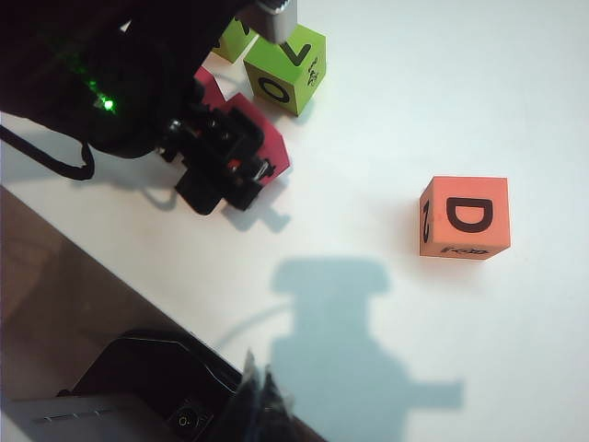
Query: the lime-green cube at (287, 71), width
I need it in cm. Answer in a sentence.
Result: The lime-green cube at (287, 71) is approximately 6.8 centimeters in width.
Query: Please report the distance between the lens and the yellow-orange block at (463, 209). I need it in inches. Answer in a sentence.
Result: The camera sees the yellow-orange block at (463, 209) at a depth of 11.6 inches.
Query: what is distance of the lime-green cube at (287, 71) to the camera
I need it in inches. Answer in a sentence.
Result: The lime-green cube at (287, 71) sits 13.2 inches from the camera.
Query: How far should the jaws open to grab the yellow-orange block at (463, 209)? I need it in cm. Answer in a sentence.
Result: The width across the yellow-orange block at (463, 209) works out to 6.3 centimeters.
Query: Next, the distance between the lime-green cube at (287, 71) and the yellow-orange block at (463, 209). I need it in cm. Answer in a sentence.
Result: The straight-line distance between the lime-green cube at (287, 71) and the yellow-orange block at (463, 209) is 17.2 centimeters.
